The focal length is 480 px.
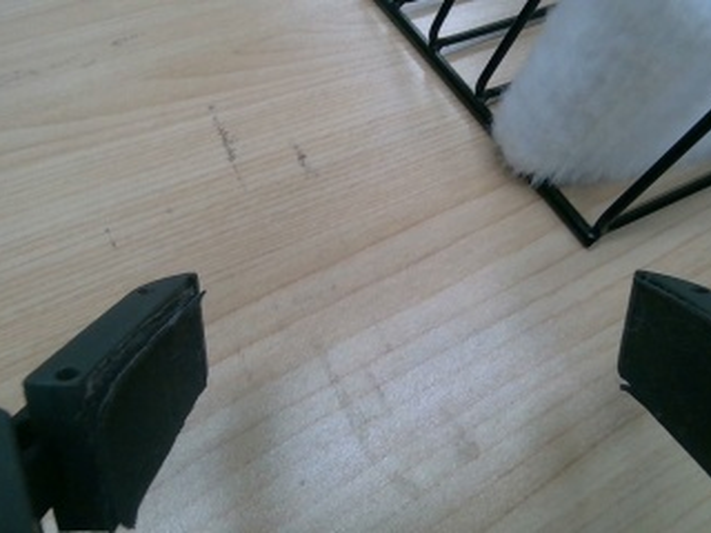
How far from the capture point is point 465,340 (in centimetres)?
12.9

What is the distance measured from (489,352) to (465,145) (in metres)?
0.073

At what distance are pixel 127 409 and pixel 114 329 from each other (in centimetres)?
1.2

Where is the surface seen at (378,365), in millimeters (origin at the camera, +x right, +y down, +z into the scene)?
(6, 26, 126)

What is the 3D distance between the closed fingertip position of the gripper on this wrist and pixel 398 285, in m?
0.024

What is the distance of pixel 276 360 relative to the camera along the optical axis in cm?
12.8

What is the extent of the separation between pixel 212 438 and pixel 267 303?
0.038 metres

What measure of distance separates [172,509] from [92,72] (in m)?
0.163

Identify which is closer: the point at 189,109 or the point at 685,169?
the point at 685,169

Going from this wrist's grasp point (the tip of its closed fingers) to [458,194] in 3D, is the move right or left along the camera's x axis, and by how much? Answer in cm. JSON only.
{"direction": "right", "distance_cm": 2.2}

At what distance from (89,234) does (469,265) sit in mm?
116

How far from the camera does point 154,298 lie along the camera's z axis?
0.082m

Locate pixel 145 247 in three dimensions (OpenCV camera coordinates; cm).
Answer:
(-6.4, -0.6, 14.7)

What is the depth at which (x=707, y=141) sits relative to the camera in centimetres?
15.0

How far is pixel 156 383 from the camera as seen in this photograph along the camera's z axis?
0.075 metres

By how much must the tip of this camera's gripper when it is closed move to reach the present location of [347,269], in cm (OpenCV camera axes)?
(-1.3, -0.7, 2.7)

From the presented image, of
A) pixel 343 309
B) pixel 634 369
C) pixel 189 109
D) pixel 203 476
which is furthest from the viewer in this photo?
pixel 189 109

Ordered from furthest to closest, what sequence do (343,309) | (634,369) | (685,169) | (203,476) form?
(685,169) > (343,309) > (203,476) > (634,369)

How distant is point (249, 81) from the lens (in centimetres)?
18.1

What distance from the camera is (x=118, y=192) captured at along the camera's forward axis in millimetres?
157

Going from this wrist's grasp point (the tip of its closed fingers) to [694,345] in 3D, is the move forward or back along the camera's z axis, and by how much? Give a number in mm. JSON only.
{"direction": "back", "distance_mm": 37}

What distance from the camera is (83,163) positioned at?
164 mm

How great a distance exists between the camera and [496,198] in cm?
15.1

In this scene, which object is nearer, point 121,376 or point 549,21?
point 121,376

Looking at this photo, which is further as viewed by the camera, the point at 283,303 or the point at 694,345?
the point at 283,303

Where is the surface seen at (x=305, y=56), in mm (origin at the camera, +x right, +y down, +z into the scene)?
(-19, -82, 187)

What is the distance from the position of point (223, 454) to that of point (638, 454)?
3.91 inches
